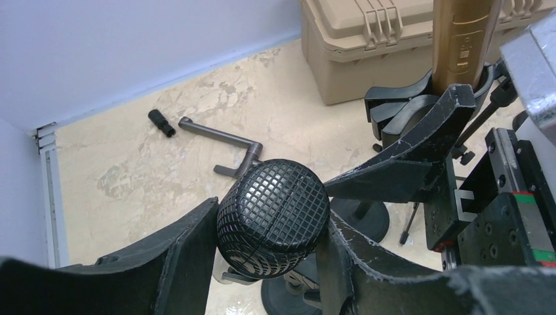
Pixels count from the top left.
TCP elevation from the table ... 36.2 cm
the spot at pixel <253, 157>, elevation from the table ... 2.2 cm
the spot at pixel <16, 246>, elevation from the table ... 2.3 cm
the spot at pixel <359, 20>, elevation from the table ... 21.2 cm
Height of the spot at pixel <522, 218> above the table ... 39.4 cm
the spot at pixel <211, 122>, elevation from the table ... 0.0 cm
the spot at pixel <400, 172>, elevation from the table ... 32.7 cm
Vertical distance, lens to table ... 50.3 cm
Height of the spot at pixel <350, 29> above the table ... 20.2 cm
